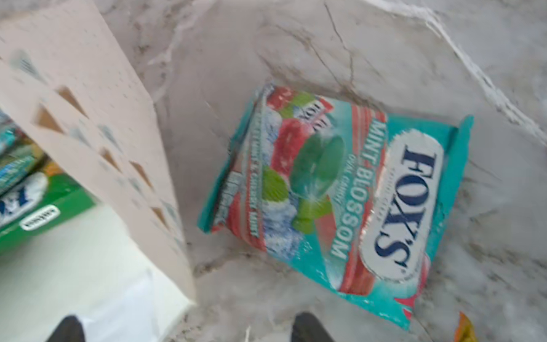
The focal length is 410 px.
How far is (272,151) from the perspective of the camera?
305 mm

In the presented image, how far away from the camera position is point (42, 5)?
1.501ft

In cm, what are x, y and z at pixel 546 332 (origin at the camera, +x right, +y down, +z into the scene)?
(14.7, 8.0, 28.4)

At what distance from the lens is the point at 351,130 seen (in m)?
0.311

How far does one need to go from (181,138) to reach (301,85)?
0.114m

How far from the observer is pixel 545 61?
35.0 centimetres

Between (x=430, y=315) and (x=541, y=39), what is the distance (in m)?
0.219

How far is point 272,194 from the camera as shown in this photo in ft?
0.959

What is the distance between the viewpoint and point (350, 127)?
1.023 ft

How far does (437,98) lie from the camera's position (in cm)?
34.7

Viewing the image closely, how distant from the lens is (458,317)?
0.290 meters

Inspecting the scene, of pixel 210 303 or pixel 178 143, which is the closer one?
pixel 210 303

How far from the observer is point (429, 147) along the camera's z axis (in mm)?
303

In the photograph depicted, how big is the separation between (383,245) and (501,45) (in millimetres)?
190

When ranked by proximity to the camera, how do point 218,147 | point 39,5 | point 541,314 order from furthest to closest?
point 39,5 > point 218,147 > point 541,314

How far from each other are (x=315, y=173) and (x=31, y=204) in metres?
0.180

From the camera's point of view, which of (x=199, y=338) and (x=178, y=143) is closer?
(x=199, y=338)

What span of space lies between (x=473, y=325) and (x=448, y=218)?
6.0 cm

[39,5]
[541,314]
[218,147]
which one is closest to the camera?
[541,314]

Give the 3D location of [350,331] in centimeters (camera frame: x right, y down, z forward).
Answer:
(4.3, 9.1, 29.1)

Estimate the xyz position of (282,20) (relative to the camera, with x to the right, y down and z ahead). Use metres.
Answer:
(0.007, -0.138, 0.397)

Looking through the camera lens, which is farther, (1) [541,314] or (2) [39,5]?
(2) [39,5]

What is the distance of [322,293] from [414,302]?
0.056 m
